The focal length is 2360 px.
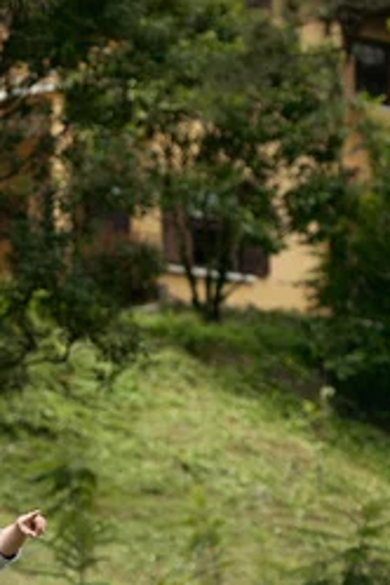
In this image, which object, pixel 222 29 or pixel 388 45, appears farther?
pixel 388 45

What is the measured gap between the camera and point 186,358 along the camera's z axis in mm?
31727

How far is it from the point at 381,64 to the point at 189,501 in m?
15.4

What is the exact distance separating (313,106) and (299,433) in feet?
14.3

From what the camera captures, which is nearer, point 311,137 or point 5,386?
point 5,386

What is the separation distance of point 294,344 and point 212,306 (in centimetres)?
138

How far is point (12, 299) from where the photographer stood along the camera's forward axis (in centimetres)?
1879

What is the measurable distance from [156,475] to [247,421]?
2955 mm

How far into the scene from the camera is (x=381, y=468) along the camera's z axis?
100 feet

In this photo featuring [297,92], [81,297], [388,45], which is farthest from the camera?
[388,45]

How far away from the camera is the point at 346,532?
26.7 metres

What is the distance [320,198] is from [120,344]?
539 inches

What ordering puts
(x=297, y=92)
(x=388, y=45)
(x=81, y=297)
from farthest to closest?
(x=388, y=45), (x=297, y=92), (x=81, y=297)

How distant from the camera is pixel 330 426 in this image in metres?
31.3

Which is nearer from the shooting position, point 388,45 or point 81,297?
point 81,297

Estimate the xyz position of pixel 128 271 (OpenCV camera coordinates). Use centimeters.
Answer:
(-55, -17, 1946)

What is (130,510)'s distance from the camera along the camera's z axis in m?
26.3

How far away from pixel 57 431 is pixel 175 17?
9.06 m

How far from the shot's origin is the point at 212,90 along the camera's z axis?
975 inches

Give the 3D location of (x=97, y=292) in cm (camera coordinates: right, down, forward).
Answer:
(-78, 0, 1896)

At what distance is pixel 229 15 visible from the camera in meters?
29.0

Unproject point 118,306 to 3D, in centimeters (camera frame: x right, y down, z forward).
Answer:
(-63, 12, 1947)

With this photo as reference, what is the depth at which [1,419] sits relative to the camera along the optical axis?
27.3 metres
